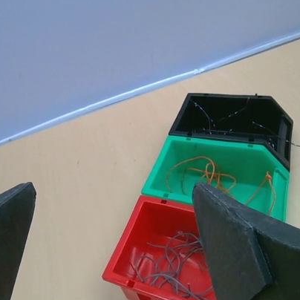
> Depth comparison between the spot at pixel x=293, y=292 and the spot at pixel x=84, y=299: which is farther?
spot at pixel x=84, y=299
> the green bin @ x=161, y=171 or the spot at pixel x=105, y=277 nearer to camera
spot at pixel x=105, y=277
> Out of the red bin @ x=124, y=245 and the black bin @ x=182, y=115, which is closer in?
red bin
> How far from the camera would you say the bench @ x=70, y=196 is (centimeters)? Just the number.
49.6
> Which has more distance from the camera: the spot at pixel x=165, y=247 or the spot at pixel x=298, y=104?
spot at pixel x=298, y=104
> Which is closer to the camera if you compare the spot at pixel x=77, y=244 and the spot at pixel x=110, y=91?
spot at pixel x=77, y=244
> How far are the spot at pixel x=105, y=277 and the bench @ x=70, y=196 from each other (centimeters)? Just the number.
21.9
